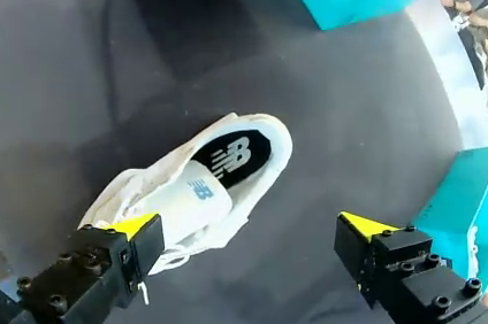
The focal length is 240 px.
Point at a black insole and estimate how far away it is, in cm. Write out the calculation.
Location: (235, 155)
Endpoints: (222, 137), (248, 176)
Apparent size = √((248 − 222)² + (176 − 137)²) = 47 px
Physical size ≈ 4.7 cm
Depth = focal length × physical size / apparent size = 240 × 4.7 / 47 = 24.0 cm
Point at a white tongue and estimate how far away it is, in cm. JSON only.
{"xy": [193, 202], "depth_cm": 20.6}
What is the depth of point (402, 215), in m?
0.377
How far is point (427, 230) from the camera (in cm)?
33.6
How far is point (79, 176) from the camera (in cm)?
24.8
